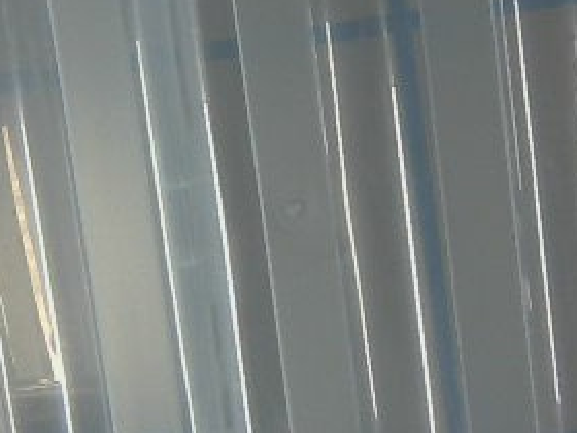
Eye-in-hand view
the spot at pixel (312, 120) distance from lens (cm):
50.2
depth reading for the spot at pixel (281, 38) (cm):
49.4
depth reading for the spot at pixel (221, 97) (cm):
50.3
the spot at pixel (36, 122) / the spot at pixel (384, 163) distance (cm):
17.8
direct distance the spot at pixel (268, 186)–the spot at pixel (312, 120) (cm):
4.2
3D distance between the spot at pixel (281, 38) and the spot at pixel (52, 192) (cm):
14.1
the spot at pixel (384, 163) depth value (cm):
50.4
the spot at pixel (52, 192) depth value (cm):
50.7
